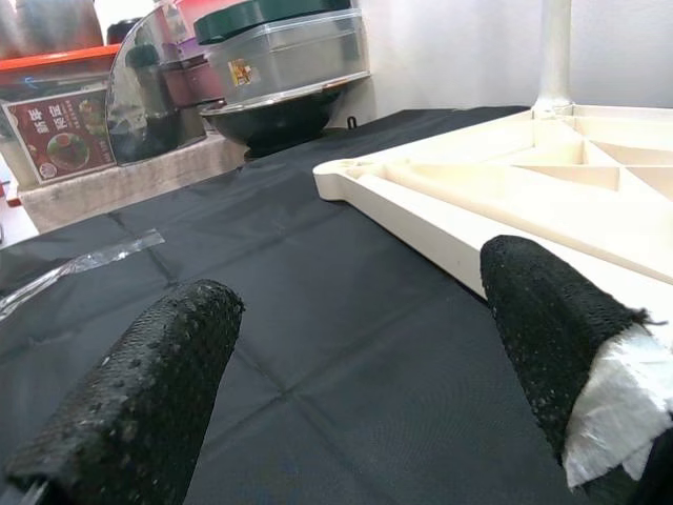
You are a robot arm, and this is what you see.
- What's the range from the camera to the spot at pixel (360, 402)? Answer in a sentence.
- The spot at pixel (360, 402) has a depth from the camera of 213 mm.
- What's the camera depth reading for the spot at pixel (262, 440)? Answer in a sentence.
- The spot at pixel (262, 440) lies at roughly 203 mm from the camera.
- At what distance from the camera does the spot at pixel (147, 463) appear? Answer in a sentence.
- The range from the camera to the spot at pixel (147, 463) is 62 mm.
